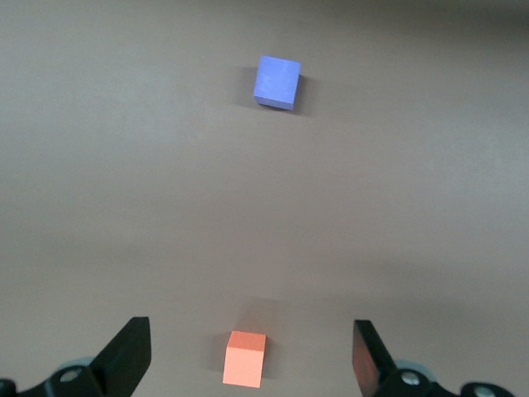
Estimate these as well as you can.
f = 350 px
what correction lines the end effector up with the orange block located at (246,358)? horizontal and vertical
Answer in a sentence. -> Shift 1.4 inches to the left and 9.4 inches down.
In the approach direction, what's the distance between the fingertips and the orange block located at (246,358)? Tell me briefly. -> Roughly 14.3 inches.
